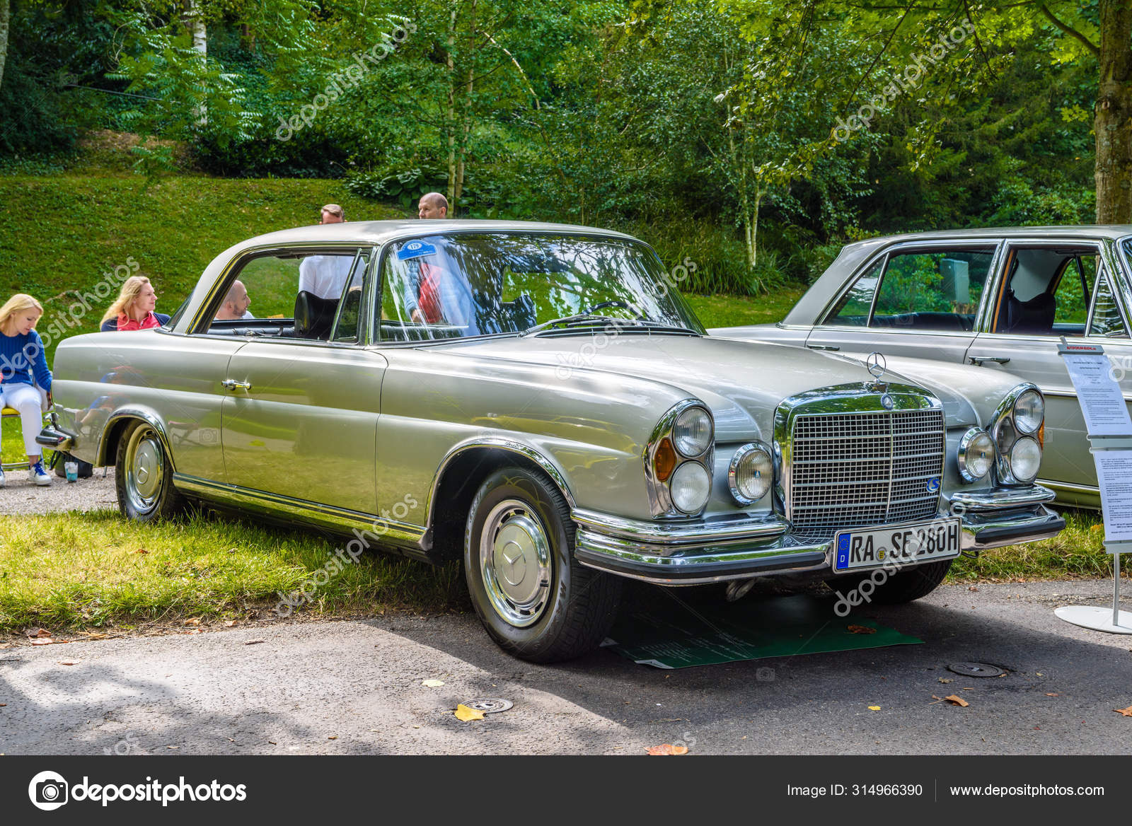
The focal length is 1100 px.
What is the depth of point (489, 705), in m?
3.998
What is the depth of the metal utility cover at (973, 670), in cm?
448.0
